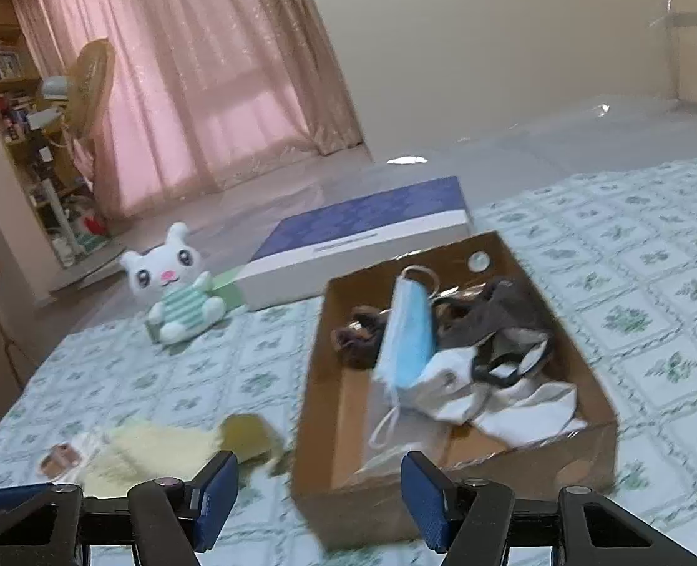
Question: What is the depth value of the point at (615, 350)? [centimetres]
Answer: around 38.0cm

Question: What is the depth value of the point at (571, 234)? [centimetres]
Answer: around 60.5cm

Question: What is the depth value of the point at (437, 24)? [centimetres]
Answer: around 131.6cm

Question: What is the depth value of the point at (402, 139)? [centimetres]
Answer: around 146.7cm

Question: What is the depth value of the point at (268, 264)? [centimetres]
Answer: around 72.2cm

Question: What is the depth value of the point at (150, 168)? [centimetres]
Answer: around 222.6cm

